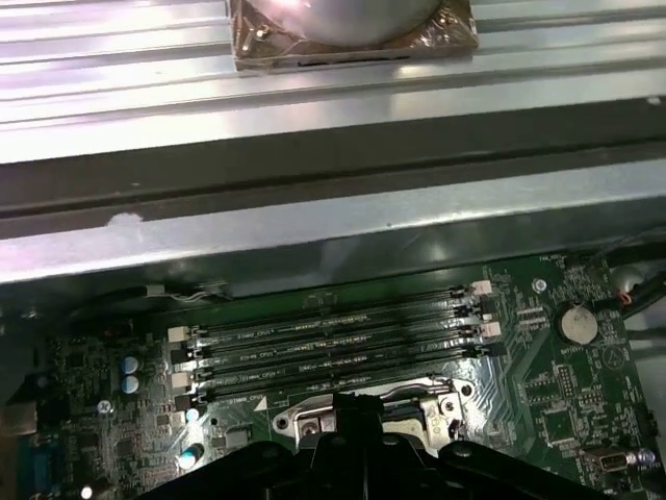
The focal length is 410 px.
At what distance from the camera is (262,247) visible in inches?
2.60

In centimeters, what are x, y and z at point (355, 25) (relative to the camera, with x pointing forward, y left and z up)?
(25.1, -1.5, 14.1)

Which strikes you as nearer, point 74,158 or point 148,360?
point 74,158

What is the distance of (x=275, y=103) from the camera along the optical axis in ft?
0.843

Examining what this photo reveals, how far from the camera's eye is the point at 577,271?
0.229 meters

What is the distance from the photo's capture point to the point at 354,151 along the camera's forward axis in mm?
69

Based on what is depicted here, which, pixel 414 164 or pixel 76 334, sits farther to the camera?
pixel 76 334

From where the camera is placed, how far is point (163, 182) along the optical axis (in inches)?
2.57

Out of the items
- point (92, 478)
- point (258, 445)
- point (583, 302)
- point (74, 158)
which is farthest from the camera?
point (583, 302)

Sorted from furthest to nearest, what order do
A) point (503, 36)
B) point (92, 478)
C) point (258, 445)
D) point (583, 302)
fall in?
point (503, 36) > point (583, 302) > point (92, 478) > point (258, 445)

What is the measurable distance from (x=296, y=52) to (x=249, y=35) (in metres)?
0.031

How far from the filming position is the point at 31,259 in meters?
0.063

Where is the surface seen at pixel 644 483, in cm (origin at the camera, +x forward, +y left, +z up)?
(21.0, -16.1, -11.7)

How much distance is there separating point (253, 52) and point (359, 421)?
22.6 cm

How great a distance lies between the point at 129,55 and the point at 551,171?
0.275 meters

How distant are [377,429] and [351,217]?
82 mm

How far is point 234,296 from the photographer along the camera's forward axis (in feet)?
0.670

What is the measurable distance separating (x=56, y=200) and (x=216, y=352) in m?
0.152

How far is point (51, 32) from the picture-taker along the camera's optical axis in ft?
0.854

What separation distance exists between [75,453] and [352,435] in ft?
0.510

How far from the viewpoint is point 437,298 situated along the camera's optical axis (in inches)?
8.55

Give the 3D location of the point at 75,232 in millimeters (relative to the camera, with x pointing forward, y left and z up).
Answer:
(64, 40, 4)

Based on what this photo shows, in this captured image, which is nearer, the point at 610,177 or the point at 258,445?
the point at 610,177
